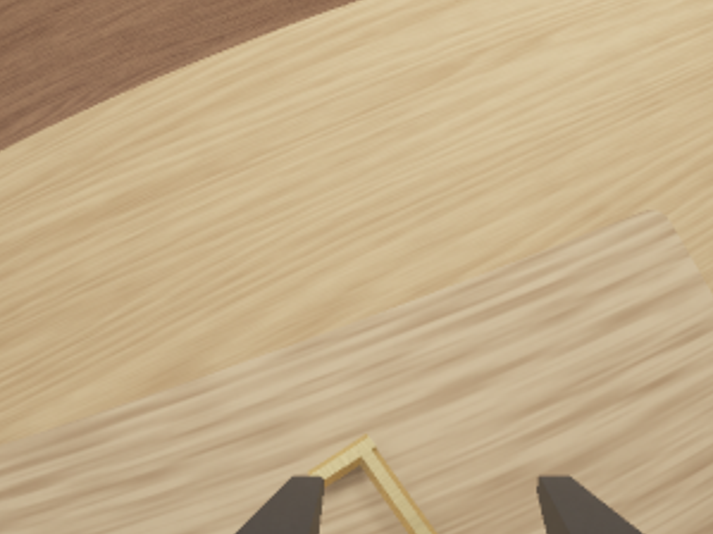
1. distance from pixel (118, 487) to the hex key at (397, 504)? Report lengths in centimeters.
Roughly 12.1 centimeters
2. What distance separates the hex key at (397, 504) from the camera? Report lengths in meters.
Roughly 0.263 meters
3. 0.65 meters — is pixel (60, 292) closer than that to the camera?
Yes
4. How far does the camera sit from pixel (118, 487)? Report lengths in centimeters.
Roughly 27.5 centimeters
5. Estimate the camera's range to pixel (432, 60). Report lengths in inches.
Roughly 14.4 inches
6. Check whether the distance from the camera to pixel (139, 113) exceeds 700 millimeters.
No
